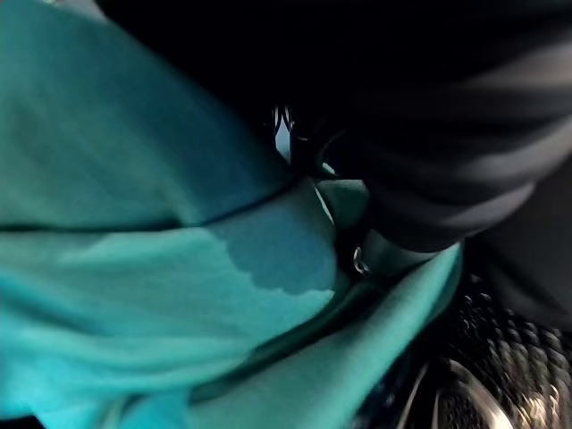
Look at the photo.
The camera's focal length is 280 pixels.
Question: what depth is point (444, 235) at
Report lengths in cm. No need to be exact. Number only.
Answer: 8

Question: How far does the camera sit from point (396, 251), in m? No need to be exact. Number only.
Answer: 0.08

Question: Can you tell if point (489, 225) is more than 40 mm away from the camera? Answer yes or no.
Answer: Yes

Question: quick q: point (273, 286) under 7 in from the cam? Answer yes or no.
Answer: Yes

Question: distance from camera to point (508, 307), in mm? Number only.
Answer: 115

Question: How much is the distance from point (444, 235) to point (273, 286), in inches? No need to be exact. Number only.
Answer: 2

